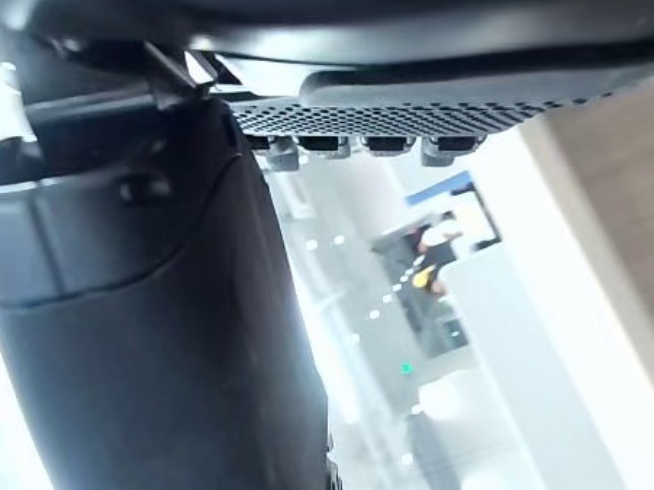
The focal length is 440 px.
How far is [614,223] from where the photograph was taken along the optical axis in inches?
7.57

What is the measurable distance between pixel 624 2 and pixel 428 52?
0.070ft

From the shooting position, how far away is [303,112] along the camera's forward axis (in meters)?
0.075

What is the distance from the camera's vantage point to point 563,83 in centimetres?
6.0

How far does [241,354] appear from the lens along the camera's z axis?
66 mm

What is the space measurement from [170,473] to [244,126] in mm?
61

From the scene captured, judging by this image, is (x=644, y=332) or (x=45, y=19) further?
(x=644, y=332)

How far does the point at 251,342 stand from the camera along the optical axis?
0.068 metres

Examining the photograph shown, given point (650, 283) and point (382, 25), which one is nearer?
point (382, 25)

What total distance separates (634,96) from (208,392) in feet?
0.625

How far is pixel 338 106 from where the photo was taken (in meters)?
0.070

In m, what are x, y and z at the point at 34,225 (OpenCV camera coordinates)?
(-0.035, -0.002, 0.052)

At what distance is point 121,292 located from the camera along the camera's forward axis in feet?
0.184

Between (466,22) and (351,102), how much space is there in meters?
0.021

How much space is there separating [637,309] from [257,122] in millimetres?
199

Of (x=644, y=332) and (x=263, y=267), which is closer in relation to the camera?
(x=263, y=267)

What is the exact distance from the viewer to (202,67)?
0.208 feet

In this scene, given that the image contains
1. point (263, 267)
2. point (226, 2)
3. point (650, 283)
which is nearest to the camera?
point (226, 2)

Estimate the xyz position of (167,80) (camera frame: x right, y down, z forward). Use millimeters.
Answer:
(-20, -21, 56)

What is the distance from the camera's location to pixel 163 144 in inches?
2.16

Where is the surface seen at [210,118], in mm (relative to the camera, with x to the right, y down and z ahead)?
(-16, -18, 62)

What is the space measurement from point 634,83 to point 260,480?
7.9 centimetres

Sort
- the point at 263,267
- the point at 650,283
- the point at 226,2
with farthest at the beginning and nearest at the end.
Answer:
the point at 650,283 → the point at 263,267 → the point at 226,2
